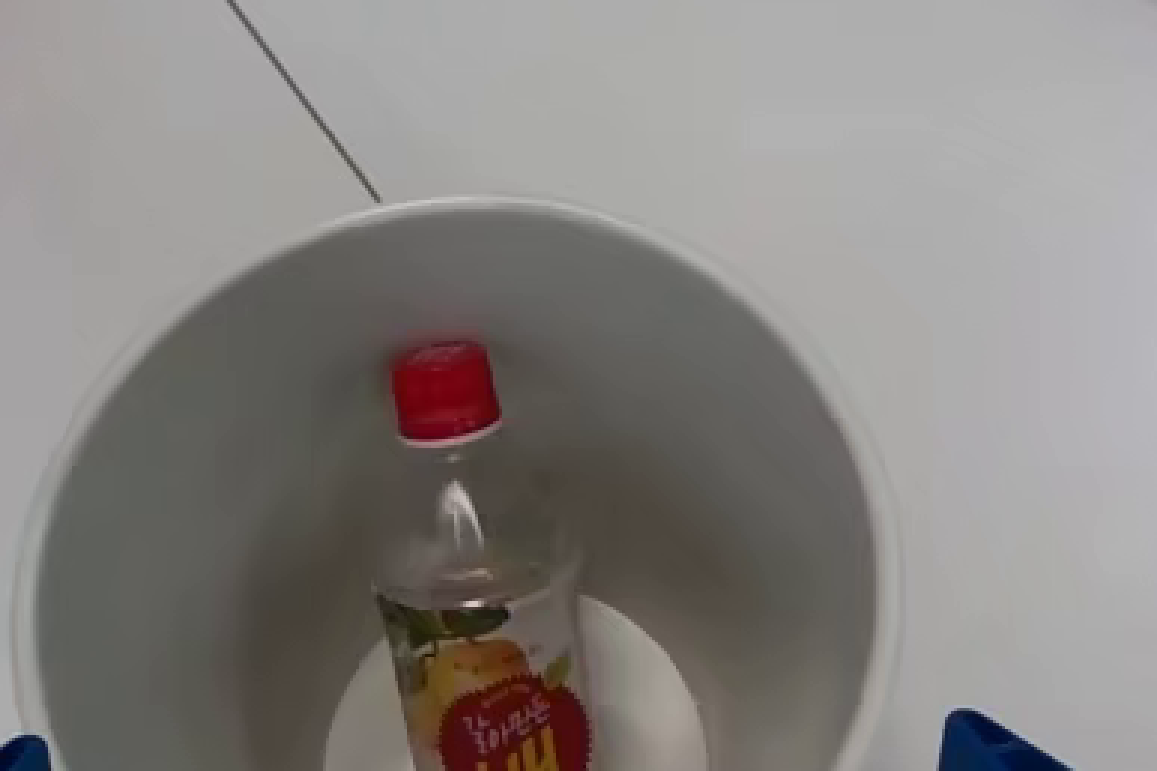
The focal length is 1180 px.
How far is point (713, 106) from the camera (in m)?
0.630
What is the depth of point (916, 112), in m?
0.616
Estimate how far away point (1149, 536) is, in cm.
49.2
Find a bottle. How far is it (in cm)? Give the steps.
Location: (473, 587)
Edges: (395, 670), (579, 631)
Size in the image = sqrt((579 - 395)^2 + (670 - 631)^2) = 188 px
Physical size ≈ 5.8 cm
Distance = focal length * physical size / size in the image = 1180 * 5.8 / 188 = 36.4 cm
